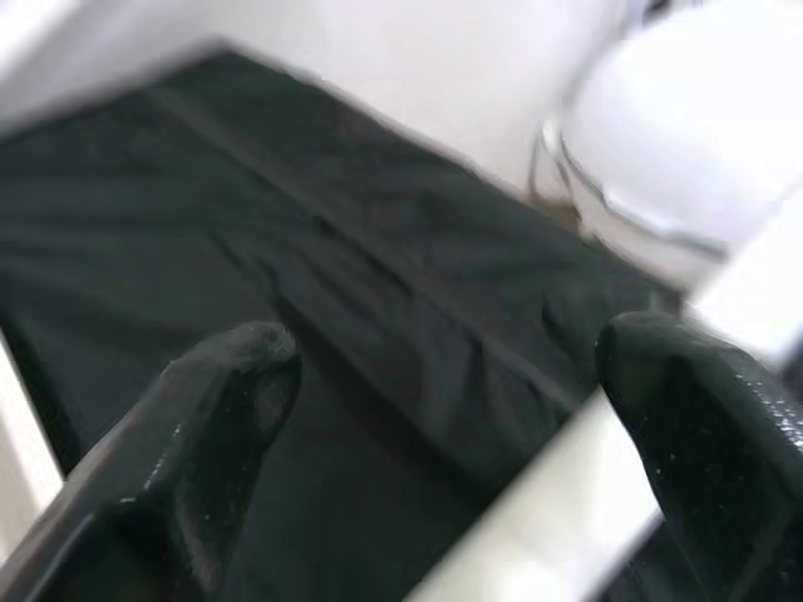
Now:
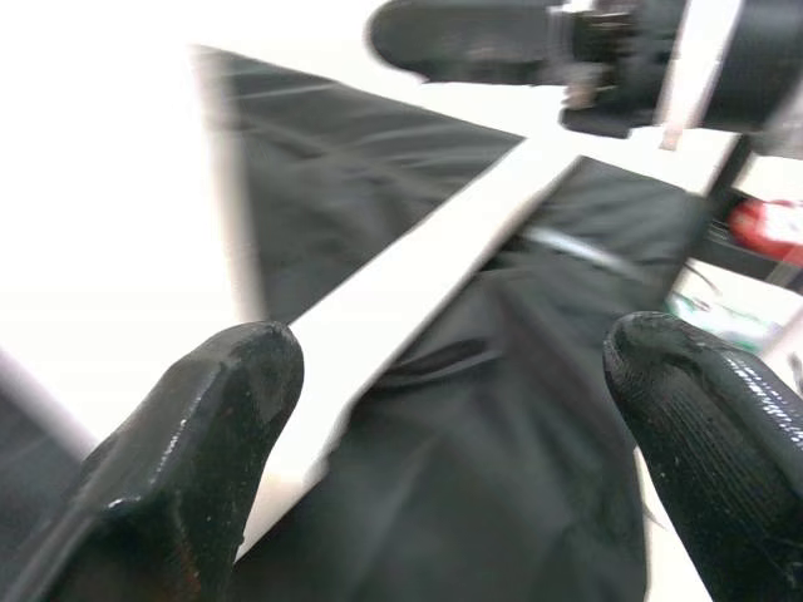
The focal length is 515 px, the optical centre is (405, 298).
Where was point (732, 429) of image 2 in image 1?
on the gripper
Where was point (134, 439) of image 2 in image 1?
on the gripper
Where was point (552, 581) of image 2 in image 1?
out of view
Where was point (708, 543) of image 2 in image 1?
on the gripper
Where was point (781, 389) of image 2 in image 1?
on the gripper
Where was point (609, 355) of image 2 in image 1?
on the gripper
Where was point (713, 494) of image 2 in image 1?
on the gripper
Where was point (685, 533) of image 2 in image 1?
on the gripper
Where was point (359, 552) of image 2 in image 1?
out of view
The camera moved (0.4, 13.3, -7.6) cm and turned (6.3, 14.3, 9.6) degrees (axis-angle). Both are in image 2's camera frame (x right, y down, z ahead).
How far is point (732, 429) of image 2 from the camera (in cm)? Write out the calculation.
Match in image 1: it moves with the camera, so can't triangulate
Estimated depth ≈ 6.4 cm
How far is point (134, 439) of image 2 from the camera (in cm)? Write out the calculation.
Match in image 1: it moves with the camera, so can't triangulate
Estimated depth ≈ 6.0 cm
